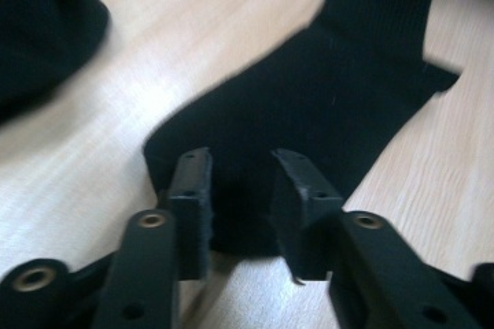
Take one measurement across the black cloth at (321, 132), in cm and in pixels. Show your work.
True size ≈ 8.3 cm
Opposite edges: (263, 59), (360, 181)
Size in the image = sqrt((360 - 263)^2 + (181 - 59)^2) = 156 px
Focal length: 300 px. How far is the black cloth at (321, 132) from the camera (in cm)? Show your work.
Depth = focal length * true size / size in the image = 300 * 8.3 / 156 = 16.0 cm
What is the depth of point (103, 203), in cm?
11.3
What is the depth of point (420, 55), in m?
0.18
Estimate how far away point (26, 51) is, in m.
0.12
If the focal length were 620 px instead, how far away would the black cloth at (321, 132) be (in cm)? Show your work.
Depth = focal length * true size / size in the image = 620 * 8.3 / 156 = 33.0 cm
